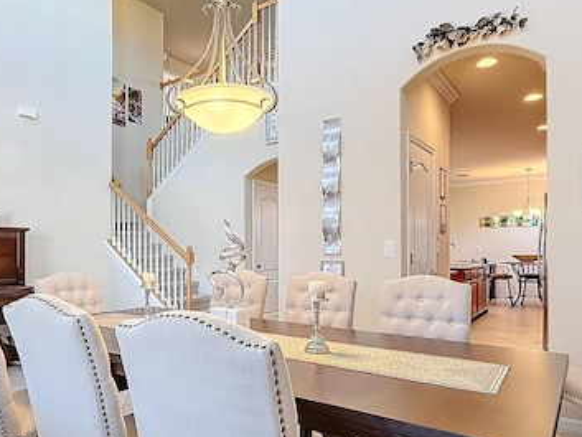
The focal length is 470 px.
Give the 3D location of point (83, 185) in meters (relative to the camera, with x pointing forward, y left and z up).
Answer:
(5.30, 2.41, 0.37)

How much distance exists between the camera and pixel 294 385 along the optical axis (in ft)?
4.59

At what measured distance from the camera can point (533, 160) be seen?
9.96m

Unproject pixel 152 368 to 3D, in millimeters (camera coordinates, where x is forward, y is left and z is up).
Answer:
(1003, 313, -337)

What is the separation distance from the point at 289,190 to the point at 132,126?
4.37 meters

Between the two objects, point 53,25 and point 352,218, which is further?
point 53,25

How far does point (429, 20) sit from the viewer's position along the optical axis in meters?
3.72

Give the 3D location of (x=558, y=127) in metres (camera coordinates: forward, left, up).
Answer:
(3.20, -1.61, 0.53)

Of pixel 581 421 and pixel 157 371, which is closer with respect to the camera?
pixel 157 371

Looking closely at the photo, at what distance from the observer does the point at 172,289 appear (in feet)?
18.2

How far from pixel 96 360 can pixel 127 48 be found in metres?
7.37

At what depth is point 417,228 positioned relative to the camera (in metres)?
4.18

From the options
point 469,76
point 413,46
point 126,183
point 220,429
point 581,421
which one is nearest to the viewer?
point 220,429

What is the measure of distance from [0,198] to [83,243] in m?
1.01

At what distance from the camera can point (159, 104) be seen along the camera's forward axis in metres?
8.07

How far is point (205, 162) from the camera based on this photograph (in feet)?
22.6

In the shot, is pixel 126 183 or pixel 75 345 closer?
pixel 75 345

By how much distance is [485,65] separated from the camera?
468cm

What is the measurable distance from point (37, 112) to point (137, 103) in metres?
2.85

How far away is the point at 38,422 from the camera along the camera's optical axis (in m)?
1.44

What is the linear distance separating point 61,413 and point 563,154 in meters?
3.13

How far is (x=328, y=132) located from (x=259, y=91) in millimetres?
1451

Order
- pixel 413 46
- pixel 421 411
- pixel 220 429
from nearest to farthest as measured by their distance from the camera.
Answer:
1. pixel 220 429
2. pixel 421 411
3. pixel 413 46
